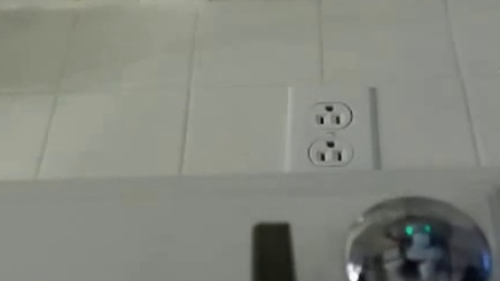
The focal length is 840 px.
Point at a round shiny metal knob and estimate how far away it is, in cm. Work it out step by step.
Position in the image: (420, 263)
Edge pixels: (345, 256), (491, 256)
Size in the image = 491 - 345 = 146 px
Physical size: about 3.2 cm
Distance = focal length * physical size / size in the image = 840 * 3.2 / 146 = 18.4 cm
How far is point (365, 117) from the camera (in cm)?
66.7
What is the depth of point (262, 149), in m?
0.66
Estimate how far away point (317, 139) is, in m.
0.66
